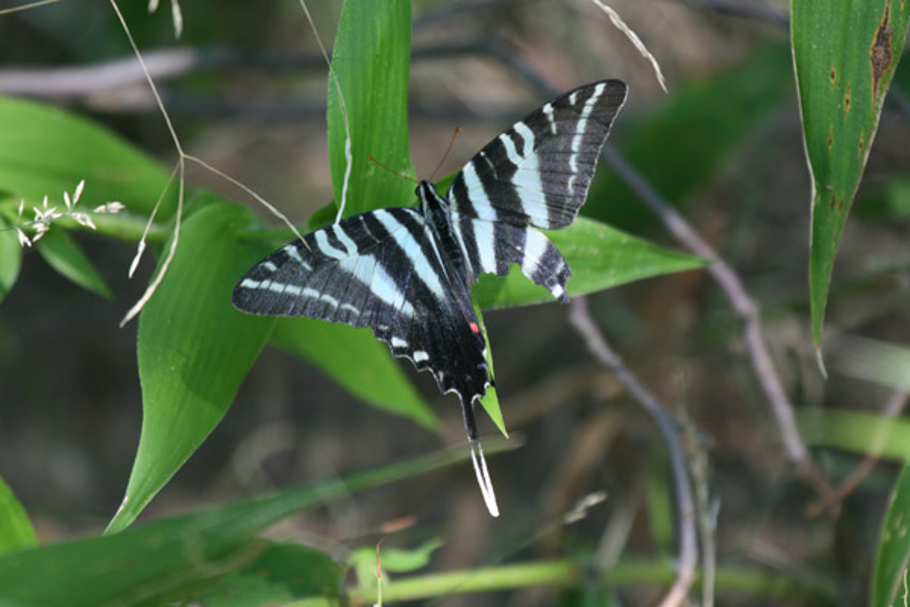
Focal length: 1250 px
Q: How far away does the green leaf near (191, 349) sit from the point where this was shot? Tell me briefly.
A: The depth of the green leaf near (191, 349) is 20.1 cm.
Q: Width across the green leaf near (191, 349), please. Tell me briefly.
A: The green leaf near (191, 349) is approximately 1.8 cm in width.
